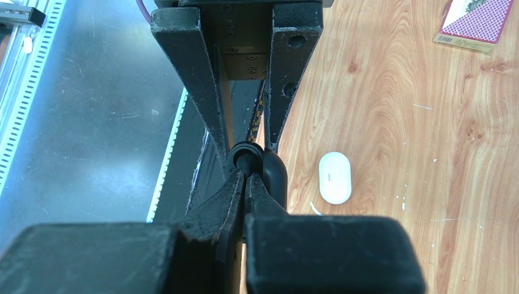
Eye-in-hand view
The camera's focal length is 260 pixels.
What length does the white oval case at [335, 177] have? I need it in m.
0.066 m

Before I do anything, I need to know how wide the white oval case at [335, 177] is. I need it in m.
0.040 m

